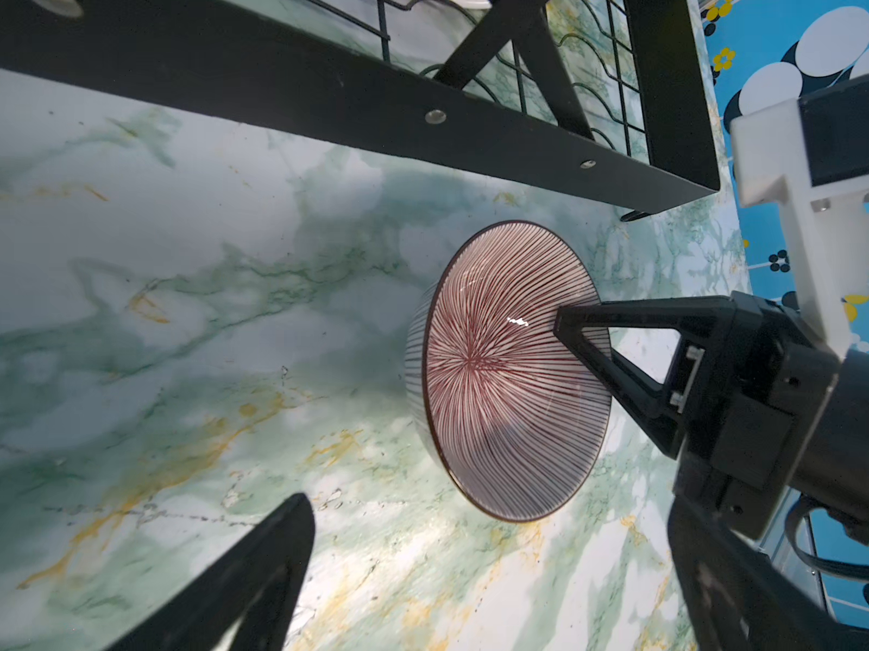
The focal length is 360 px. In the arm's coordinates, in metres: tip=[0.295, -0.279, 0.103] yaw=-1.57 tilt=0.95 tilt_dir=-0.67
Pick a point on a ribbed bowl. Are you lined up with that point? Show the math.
Ribbed bowl: pixel (508, 403)
Spot straight below the gripper: (354, 465)
Error right in the picture ~ 0.068 m
Error up in the picture ~ 0.024 m
Picture right, in the arm's axes = (cos(yaw), sin(yaw)) = (cos(-1.57), sin(-1.57)) = (0.001, -1.000)
Picture up, in the arm's axes = (-sin(yaw), cos(yaw)) = (1.000, 0.001)
Move = error right * picture right + error up * picture up = 0.068 * (0.001, -1.000) + 0.024 * (1.000, 0.001) = (0.024, -0.068) m
Target = tip + move = (0.295, -0.279) + (0.024, -0.068) = (0.319, -0.347) m
Length of the move = sqrt(0.024**2 + (-0.068)**2) = 0.072 m
Lined up (within 0.02 m)? 0.072 >= 0.02, so no
